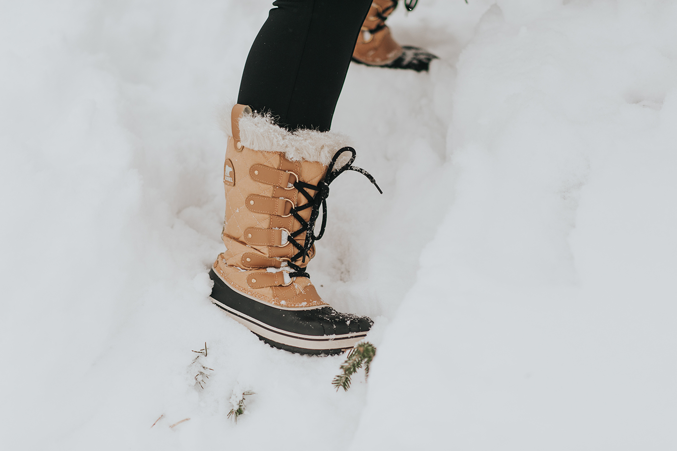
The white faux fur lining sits 67.0cm from the camera.
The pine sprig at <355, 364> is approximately 3.5cm in width.
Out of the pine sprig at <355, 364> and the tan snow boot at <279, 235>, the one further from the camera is the tan snow boot.
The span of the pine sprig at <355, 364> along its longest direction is 7.2cm.
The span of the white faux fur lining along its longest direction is 18.4cm.
